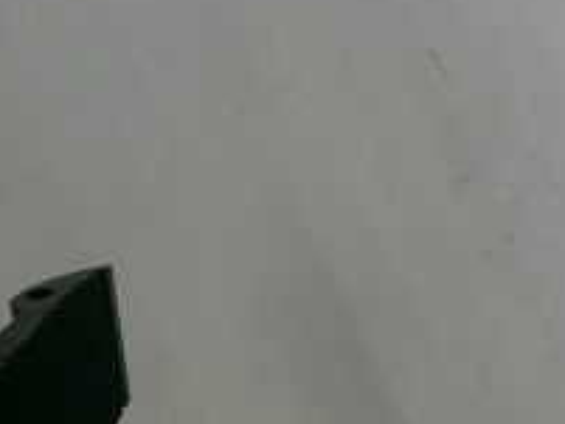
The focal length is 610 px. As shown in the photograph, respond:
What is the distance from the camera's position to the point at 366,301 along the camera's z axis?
0.671ft

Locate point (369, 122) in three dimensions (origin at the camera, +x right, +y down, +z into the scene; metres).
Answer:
(0.031, -0.031, 0.212)

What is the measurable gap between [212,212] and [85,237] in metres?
0.042

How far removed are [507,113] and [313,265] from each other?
8.7 cm

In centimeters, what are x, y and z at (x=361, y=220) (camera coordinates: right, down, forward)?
(2.7, 0.3, 20.8)

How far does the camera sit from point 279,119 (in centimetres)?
21.2

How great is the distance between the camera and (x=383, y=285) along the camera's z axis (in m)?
0.205

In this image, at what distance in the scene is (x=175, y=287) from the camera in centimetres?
20.6

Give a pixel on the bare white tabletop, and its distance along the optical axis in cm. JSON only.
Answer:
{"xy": [383, 124], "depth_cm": 21.2}

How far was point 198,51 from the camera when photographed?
0.216 m

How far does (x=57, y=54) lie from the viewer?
0.217m

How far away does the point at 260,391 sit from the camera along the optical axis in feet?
0.662

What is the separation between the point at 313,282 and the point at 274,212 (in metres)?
0.027

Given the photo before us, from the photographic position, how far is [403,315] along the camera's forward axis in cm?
20.4

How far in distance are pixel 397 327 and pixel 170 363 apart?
7.7 cm
